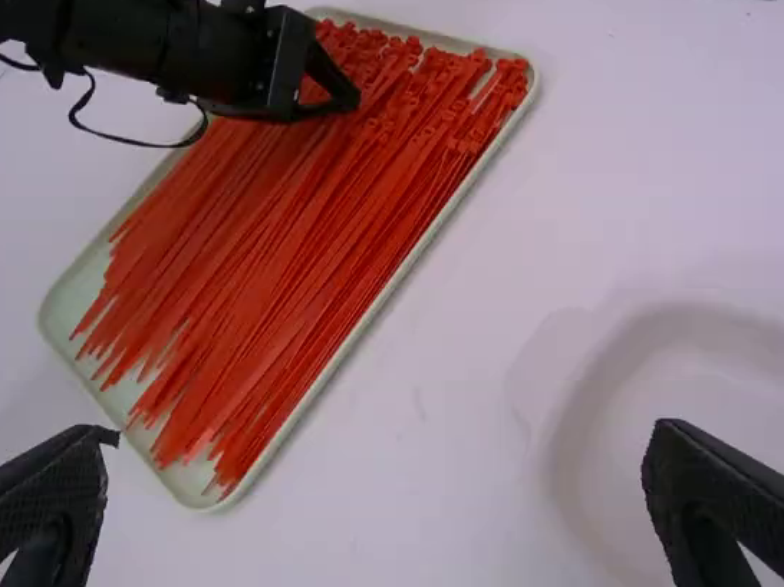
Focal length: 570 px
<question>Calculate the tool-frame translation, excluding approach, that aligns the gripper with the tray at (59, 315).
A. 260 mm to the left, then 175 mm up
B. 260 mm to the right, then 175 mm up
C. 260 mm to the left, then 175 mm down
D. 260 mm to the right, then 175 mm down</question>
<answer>C</answer>
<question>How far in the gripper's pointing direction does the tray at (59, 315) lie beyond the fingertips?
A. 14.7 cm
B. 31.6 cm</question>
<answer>B</answer>
